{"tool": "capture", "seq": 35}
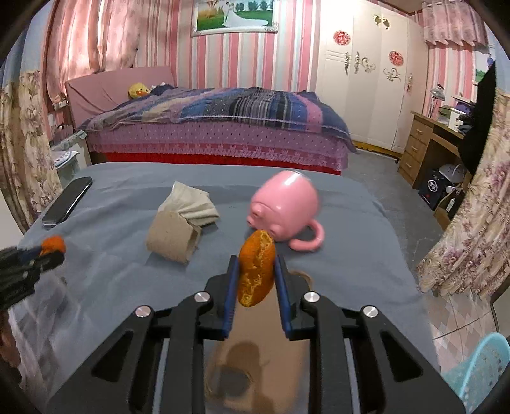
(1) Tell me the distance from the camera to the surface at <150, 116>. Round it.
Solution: approx. 106 cm
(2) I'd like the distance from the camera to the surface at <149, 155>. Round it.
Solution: approx. 120 cm
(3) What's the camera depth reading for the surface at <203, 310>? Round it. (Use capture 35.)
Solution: approx. 7 cm
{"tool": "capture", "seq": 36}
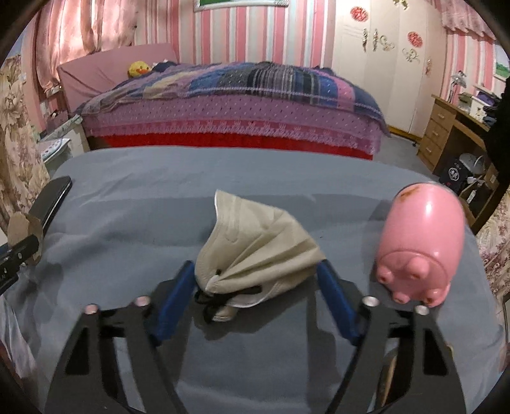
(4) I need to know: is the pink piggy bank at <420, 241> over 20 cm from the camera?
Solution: no
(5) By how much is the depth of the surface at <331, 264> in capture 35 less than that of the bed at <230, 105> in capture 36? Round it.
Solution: 65 cm
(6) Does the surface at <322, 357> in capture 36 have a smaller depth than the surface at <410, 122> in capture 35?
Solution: yes
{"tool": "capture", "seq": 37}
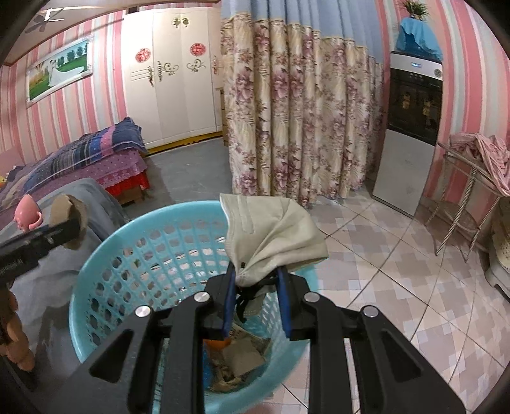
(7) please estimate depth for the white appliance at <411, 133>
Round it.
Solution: approx. 82 cm
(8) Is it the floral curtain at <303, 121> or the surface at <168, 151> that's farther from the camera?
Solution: the surface at <168, 151>
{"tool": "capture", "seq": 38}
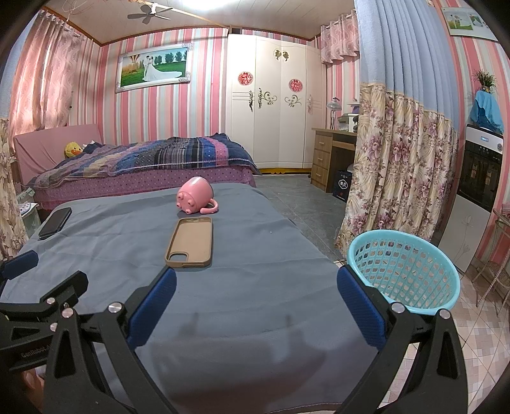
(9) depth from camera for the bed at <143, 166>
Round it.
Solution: approx. 117 cm
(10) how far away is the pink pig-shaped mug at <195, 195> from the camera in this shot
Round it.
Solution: approx. 43 cm
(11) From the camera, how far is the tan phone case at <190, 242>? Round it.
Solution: approx. 34 cm
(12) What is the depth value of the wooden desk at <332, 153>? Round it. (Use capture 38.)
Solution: approx. 203 cm
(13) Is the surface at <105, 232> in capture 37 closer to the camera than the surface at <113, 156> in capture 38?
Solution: yes
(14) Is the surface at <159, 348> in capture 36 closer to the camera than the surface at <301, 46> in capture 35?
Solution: yes
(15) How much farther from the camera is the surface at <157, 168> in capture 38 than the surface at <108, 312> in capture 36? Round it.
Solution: 113 cm
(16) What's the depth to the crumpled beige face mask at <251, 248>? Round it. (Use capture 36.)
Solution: approx. 12 cm
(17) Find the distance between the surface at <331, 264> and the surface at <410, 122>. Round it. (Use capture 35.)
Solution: approx. 285 cm
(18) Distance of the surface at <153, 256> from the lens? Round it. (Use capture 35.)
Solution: approx. 22 cm
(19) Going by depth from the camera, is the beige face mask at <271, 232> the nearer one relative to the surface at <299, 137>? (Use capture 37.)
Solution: yes
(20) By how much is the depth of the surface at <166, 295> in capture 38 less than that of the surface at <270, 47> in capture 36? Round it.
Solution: 193 cm
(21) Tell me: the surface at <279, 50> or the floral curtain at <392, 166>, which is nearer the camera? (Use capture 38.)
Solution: the floral curtain at <392, 166>
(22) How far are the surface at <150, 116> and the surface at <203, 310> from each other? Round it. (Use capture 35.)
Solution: approx. 136 cm
